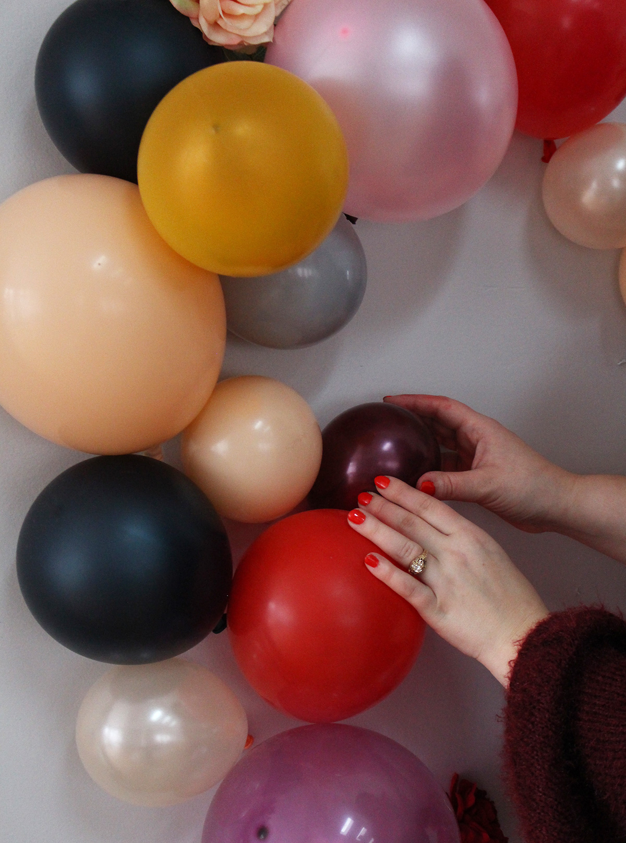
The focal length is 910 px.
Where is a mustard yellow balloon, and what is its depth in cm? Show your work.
Location: (243, 169)
Edge pixels: (223, 63), (264, 274)
Apparent size = sqrt((264 - 223)^2 + (274 - 63)^2) = 215 px
Real size ≈ 16.2 cm
Depth = focal length * real size / apparent size = 910 * 16.2 / 215 = 68.6 cm
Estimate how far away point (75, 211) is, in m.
0.72
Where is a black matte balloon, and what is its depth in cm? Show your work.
Location: (124, 560)
Edge pixels: (30, 507), (220, 615)
Apparent size = sqrt((220 - 30)^2 + (615 - 507)^2) = 219 px
Real size ≈ 18.2 cm
Depth = focal length * real size / apparent size = 910 * 18.2 / 219 = 75.6 cm
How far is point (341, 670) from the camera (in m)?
0.80
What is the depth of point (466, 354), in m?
1.06
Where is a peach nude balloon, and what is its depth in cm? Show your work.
Location: (160, 731)
Edge pixels: (76, 741), (246, 722)
Apparent size = sqrt((246 - 76)^2 + (741 - 722)^2) = 171 px
Real size ≈ 15.5 cm
Depth = focal length * real size / apparent size = 910 * 15.5 / 171 = 82.5 cm
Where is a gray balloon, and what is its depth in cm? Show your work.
Location: (301, 295)
Edge pixels: (233, 332), (365, 261)
Apparent size = sqrt((365 - 233)^2 + (332 - 261)^2) = 150 px
Real size ≈ 14.0 cm
Depth = focal length * real size / apparent size = 910 * 14.0 / 150 = 84.9 cm
